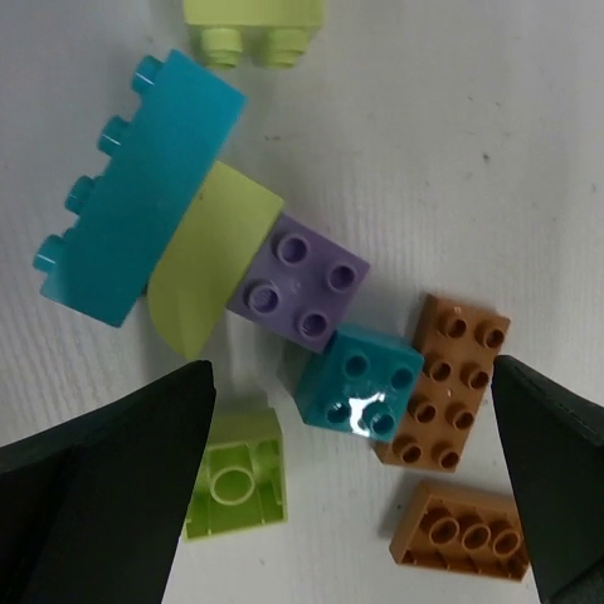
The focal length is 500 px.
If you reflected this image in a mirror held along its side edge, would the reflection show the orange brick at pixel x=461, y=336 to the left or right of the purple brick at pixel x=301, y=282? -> left
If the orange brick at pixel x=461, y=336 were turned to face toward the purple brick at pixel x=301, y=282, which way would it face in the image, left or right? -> left
